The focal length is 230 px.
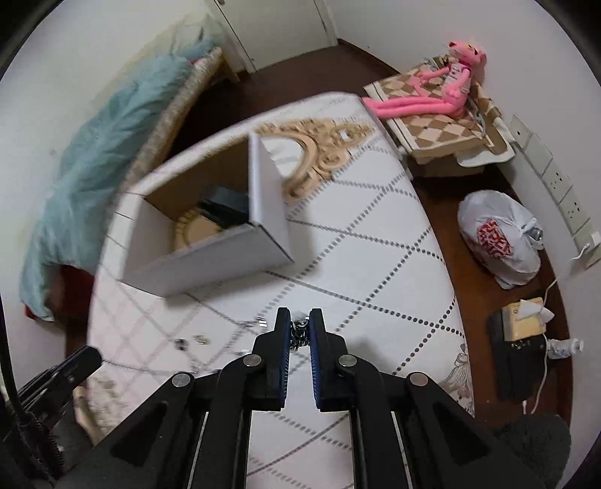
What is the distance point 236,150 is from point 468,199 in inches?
25.21

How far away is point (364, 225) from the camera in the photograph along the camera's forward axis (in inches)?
8.16

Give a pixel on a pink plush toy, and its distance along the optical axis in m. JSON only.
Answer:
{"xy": [432, 94], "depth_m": 0.552}

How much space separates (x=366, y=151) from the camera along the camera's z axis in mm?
243

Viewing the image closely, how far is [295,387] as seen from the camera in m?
0.168

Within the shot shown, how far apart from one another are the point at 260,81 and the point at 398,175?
6.566 ft

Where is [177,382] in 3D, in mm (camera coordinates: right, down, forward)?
(-41, 43, 63)

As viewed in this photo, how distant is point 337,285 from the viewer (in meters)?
0.193

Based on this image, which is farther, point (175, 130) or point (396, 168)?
point (175, 130)

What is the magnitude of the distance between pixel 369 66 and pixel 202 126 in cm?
131.9

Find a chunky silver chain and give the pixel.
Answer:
(299, 333)

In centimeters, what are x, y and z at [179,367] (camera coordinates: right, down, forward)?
(-13.0, 12.2, 20.8)

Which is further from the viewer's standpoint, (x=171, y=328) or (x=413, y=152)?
(x=413, y=152)

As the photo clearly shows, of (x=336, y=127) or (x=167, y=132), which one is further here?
(x=167, y=132)

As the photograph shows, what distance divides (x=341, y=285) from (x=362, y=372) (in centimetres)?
12.1

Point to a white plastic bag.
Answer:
(499,237)

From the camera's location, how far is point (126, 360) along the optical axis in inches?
9.34

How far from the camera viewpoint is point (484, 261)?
1.529ft

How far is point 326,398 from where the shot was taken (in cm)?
6.7

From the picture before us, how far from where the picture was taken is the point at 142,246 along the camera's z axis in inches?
9.35
